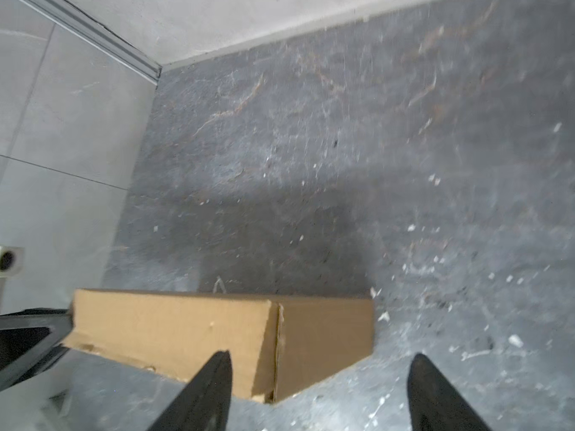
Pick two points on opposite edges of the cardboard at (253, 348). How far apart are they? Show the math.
Physical size ≈ 30.3 cm
Edge pixels: (64, 341), (371, 353)
Size in the image = √((371 - 64)² + (353 - 341)²) = 307 px
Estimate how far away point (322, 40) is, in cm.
42.2
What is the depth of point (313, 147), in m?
0.389
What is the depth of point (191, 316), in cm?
19.9
